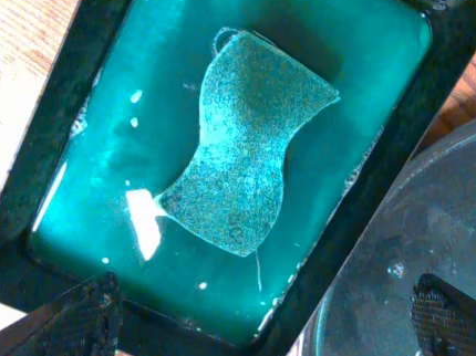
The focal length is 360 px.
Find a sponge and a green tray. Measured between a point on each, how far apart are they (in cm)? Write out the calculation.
Sponge: pixel (242, 155), depth: about 22.5 cm
Green tray: pixel (54, 155), depth: about 21.4 cm
Gap in the image plane: about 11.2 cm
Depth gap = 22.5 - 21.4 = 1.1 cm
Distance = sqrt(gap in the image plane^2 + depth gap^2) = sqrt(11.2^2 + 1.1^2) = 11.3 cm
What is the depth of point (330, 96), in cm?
22.3
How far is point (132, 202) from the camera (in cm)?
23.1
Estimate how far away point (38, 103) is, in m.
0.176
